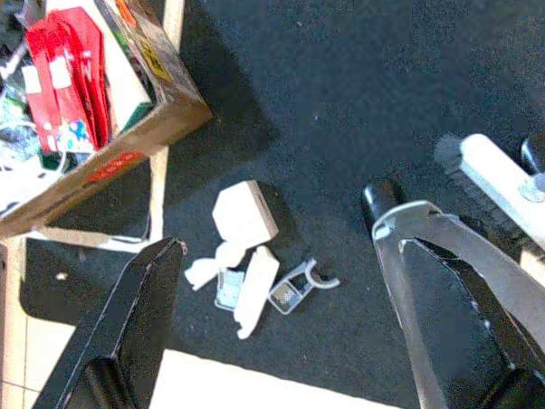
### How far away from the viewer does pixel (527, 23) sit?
About 55.1 cm

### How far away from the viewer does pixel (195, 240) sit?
About 68.7 cm

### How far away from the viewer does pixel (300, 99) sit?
About 62.1 cm

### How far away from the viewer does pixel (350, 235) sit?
About 63.2 cm

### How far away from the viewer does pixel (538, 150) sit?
About 53.0 cm

